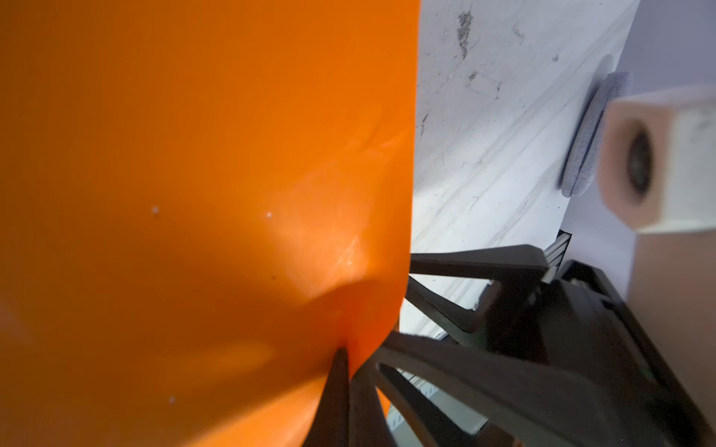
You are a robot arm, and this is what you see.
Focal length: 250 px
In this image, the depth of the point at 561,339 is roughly 3.8 in.
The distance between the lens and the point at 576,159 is 14.0 in.
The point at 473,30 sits 7.3 in from the camera.
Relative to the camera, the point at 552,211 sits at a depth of 16.4 in.
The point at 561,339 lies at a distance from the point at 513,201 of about 10.6 in.
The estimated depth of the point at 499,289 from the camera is 5.0 in.
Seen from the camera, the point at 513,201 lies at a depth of 12.8 in.
